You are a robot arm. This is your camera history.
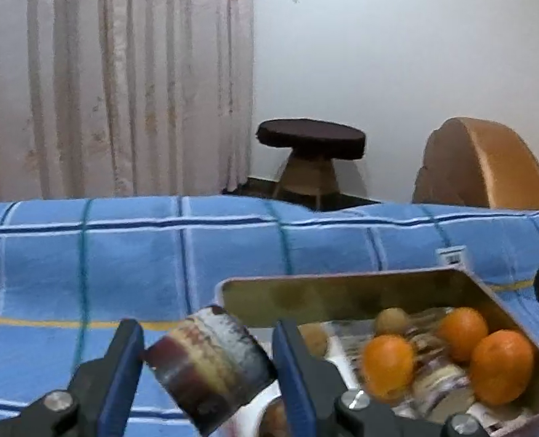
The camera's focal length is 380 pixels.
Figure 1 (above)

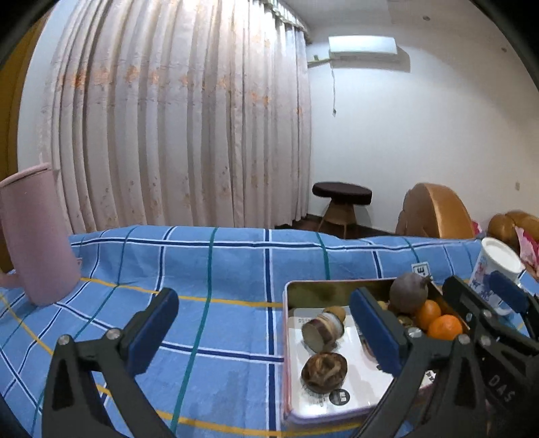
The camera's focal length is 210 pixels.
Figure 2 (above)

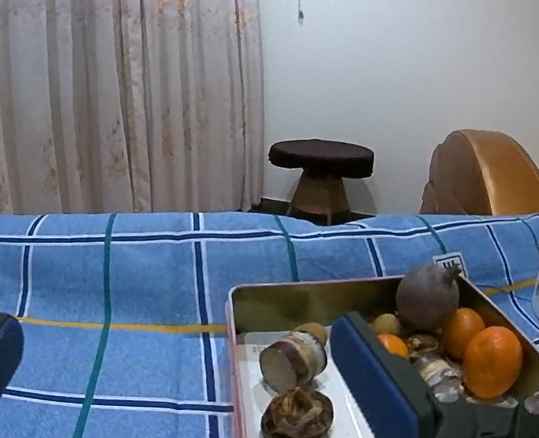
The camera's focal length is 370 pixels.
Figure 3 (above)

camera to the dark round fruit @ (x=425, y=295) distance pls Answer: roughly 0.242 meters
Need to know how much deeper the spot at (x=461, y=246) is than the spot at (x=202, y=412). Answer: roughly 0.134 meters
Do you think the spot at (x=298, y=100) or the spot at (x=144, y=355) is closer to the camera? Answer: the spot at (x=144, y=355)
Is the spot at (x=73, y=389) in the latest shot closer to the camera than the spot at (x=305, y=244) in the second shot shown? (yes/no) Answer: yes
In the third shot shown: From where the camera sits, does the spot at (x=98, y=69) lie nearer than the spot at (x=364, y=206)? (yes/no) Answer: yes
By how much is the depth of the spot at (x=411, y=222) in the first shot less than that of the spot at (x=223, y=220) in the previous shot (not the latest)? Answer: 1.040 meters
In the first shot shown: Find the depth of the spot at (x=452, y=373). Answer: roughly 0.185 meters
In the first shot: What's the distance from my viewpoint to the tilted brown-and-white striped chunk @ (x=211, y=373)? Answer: roughly 0.095 meters
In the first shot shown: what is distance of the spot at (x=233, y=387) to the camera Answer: roughly 0.096 meters
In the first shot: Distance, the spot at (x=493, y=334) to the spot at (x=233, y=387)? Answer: roughly 0.195 meters
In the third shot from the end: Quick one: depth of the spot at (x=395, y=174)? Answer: roughly 2.410 meters
